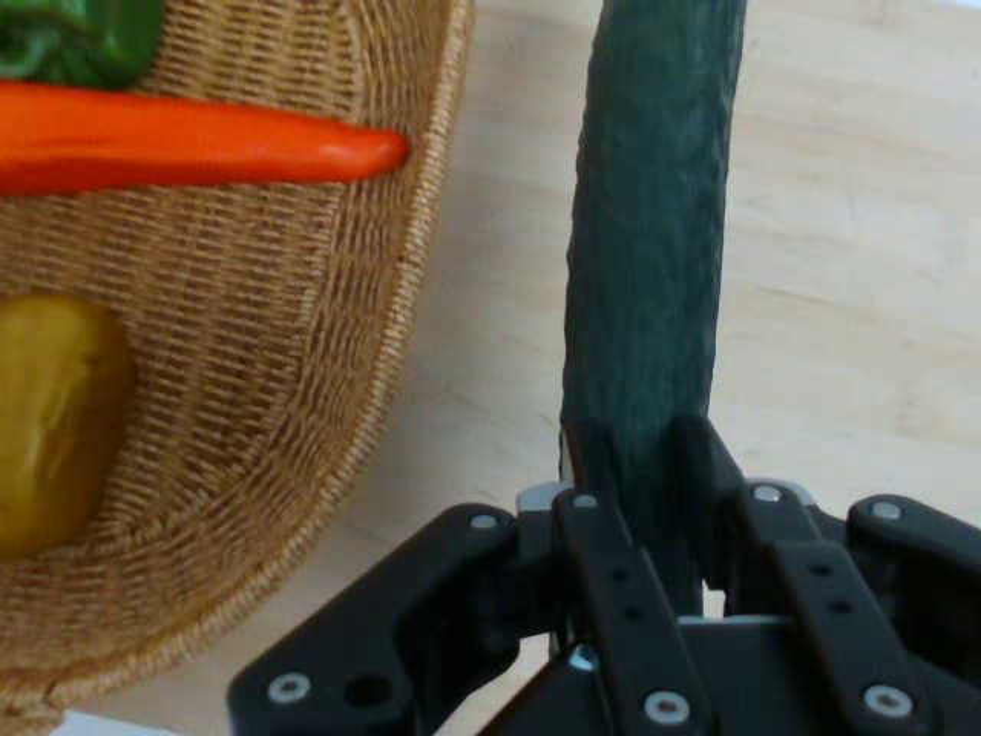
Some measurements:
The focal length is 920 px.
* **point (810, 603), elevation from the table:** 25.1 centimetres
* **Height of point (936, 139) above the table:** 0.0 centimetres
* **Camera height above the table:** 36.6 centimetres
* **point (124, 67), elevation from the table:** 3.3 centimetres
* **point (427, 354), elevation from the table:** 0.0 centimetres
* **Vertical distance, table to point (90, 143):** 3.9 centimetres
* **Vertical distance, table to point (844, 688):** 26.6 centimetres
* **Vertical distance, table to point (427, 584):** 23.5 centimetres
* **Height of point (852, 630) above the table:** 25.7 centimetres
